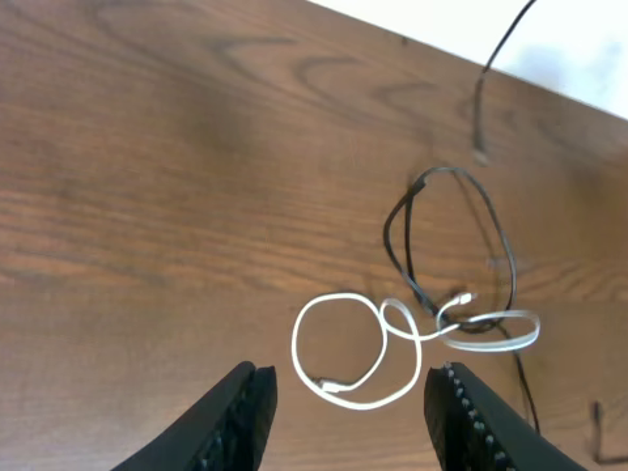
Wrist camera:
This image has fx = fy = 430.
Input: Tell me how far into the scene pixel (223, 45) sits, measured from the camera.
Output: 44.8 centimeters.
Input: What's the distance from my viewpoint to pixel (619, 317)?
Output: 60.6 centimeters.
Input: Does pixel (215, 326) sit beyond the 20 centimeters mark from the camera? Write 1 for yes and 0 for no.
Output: 1
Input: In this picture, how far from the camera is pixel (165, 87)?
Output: 41.2 centimeters.
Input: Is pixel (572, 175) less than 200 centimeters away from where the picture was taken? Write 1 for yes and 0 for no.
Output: 1
